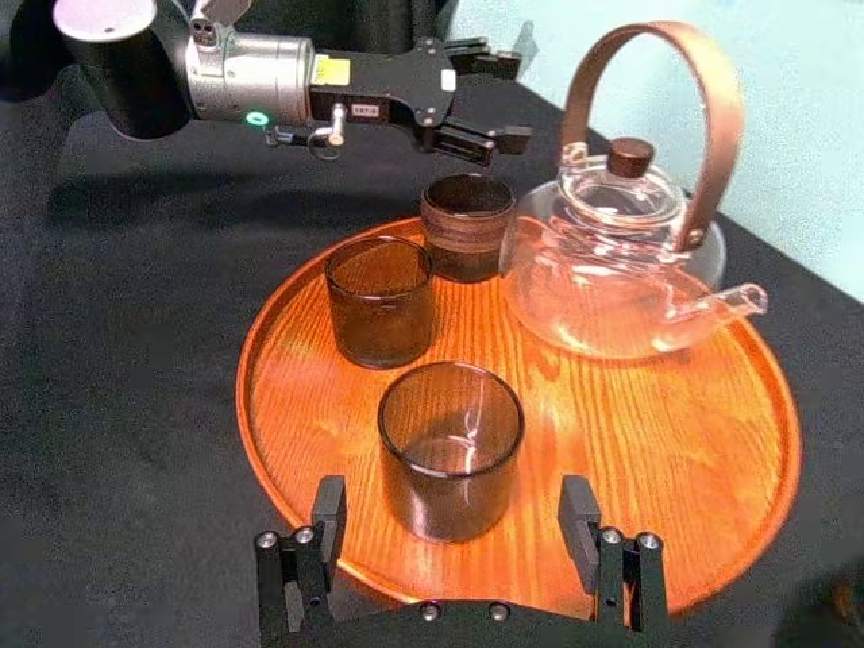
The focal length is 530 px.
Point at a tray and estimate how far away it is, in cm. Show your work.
Position in the image: (682, 439)
Opposite edges: (236, 402), (791, 500)
Size in pixels = sqrt((791 - 236)^2 + (500 - 402)^2) = 564 px
True size: about 29.5 cm
Distance from the camera = focal length * true size / size in pixels = 530 * 29.5 / 564 = 27.7 cm
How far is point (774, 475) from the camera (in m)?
0.279
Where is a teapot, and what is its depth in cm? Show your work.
Position in the image: (601, 239)
Opposite edges: (600, 39), (642, 356)
Size in pixels = sqrt((642 - 600)^2 + (356 - 39)^2) = 320 px
True size: about 18.9 cm
Distance from the camera = focal length * true size / size in pixels = 530 * 18.9 / 320 = 31.3 cm
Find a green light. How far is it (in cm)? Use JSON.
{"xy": [257, 118], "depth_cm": 36.2}
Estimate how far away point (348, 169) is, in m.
0.563
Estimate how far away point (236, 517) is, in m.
0.267
